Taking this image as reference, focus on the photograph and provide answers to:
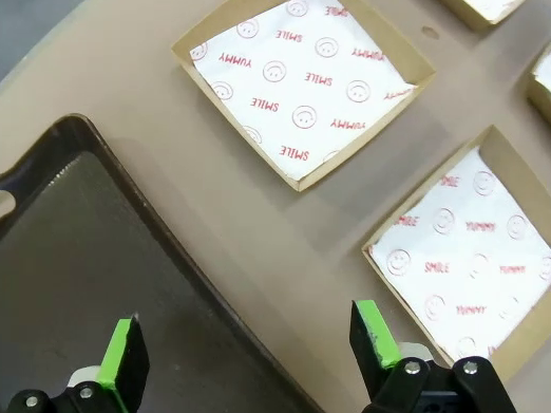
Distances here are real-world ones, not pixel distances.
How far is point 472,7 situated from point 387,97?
10.7cm

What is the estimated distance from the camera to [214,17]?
26.0 cm

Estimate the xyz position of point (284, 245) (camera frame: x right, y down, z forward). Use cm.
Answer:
(0.6, 2.7, 26.2)

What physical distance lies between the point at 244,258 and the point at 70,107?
0.20 meters

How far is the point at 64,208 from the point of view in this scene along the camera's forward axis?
273 mm

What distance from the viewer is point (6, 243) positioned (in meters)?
0.27

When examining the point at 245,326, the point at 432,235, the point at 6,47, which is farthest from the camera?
the point at 6,47

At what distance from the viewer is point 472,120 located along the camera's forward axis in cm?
26.4

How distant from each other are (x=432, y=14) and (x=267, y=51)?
5.72 inches

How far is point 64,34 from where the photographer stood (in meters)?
0.30

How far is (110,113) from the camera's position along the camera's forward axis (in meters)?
0.28

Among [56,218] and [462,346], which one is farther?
[56,218]

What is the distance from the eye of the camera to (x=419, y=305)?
25.0 cm

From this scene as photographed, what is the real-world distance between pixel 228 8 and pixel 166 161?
125 millimetres

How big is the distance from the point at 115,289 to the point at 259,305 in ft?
0.35

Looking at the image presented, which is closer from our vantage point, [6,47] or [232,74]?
[232,74]

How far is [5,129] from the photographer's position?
0.29 meters

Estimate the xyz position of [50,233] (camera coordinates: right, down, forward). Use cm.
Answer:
(-18.2, 2.3, 27.2)

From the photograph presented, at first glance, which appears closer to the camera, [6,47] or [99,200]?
[99,200]

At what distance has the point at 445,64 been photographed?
270 millimetres

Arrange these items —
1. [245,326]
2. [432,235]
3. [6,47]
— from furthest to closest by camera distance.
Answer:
1. [6,47]
2. [432,235]
3. [245,326]

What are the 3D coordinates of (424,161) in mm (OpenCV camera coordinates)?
(109, -32, 263)

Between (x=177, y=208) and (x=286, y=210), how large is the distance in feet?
0.26
